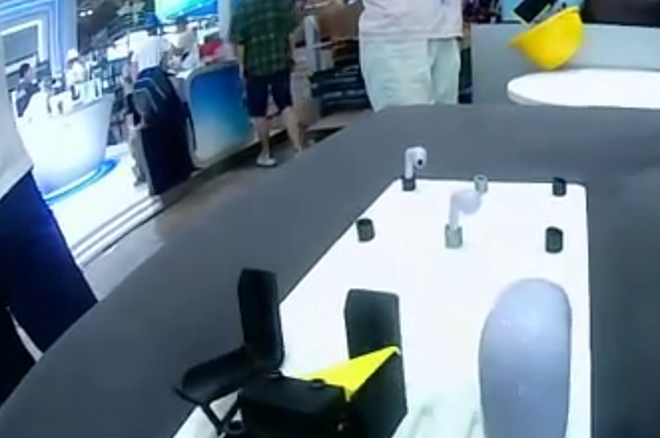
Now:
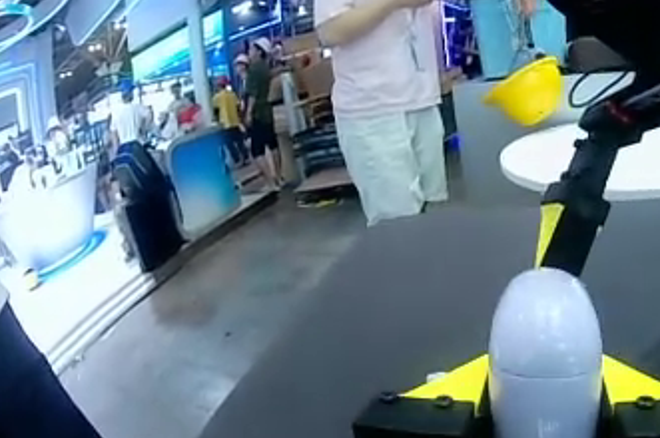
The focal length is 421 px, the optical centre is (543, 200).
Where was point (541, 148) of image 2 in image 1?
[551, 82]
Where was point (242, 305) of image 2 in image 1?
hidden
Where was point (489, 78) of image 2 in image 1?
[508, 21]
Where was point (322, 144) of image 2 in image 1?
[339, 86]
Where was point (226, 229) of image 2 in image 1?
[236, 161]
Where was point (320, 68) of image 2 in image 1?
[344, 13]
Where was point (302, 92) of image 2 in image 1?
[324, 36]
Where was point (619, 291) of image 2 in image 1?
[593, 148]
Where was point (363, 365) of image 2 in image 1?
[359, 175]
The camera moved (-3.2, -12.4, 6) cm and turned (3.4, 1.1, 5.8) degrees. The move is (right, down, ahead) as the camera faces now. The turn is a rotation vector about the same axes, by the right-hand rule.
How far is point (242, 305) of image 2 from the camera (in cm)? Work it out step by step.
In image 1: hidden, so can't triangulate
Depth by eye: about 161.2 cm
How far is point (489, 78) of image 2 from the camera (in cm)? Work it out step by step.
In image 1: (508, 21)
Lens distortion: too large to triangulate
Depth by eye: about 134.7 cm
